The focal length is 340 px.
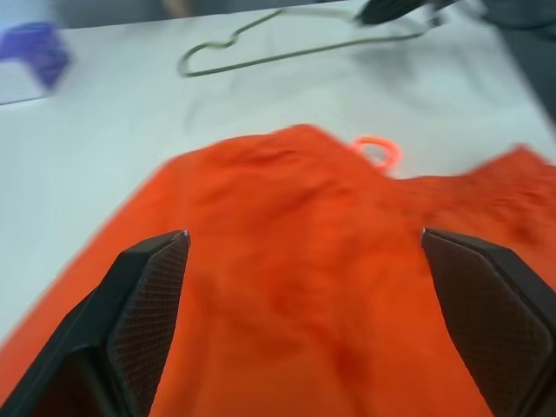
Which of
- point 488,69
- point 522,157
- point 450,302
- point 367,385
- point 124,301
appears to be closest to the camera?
point 124,301

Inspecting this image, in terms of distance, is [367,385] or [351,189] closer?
[367,385]

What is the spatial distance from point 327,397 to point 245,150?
174mm

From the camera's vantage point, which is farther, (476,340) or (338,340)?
(338,340)

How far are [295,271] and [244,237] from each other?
1.63 inches

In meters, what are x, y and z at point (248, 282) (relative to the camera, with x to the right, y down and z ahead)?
(-0.019, 0.045, 0.209)

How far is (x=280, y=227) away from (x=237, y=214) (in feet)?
0.10

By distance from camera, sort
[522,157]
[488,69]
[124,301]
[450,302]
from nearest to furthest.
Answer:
[124,301], [450,302], [522,157], [488,69]

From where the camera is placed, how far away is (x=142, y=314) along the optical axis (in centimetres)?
6.8

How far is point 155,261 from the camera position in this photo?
0.252 ft

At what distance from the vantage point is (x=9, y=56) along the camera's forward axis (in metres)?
0.47

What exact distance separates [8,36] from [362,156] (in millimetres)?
546

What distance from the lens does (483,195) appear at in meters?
0.23

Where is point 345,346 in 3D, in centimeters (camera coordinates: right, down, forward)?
(3.5, 7.3, 18.3)

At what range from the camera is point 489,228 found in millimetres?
218

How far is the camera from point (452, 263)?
3.43 inches

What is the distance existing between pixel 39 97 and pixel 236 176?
0.44m

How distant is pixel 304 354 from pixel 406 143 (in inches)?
8.12

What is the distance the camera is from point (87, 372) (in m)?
0.06

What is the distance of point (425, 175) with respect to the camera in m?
0.27

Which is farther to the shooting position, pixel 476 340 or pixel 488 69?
pixel 488 69

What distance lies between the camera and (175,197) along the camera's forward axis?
25.6 cm

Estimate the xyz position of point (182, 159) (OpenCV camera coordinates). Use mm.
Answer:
(-81, -41, 285)
